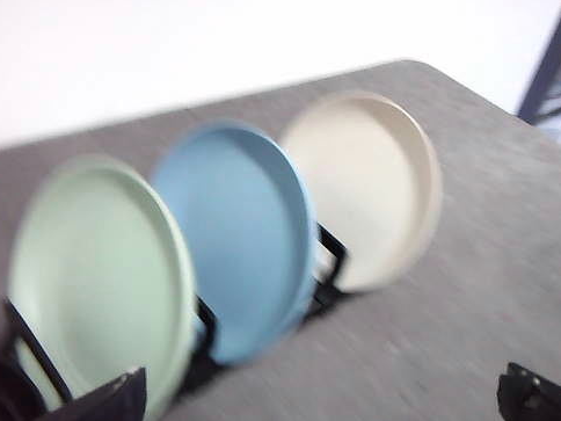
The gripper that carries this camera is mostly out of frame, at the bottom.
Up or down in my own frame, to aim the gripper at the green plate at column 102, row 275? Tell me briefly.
Move the gripper down.
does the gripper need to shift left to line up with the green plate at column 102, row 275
Yes.
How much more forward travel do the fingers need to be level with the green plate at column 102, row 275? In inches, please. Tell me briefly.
It's 11.8 inches.
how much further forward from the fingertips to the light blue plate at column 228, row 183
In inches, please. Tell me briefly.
14.5 inches forward.
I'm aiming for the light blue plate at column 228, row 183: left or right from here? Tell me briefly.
Confirmed: left.
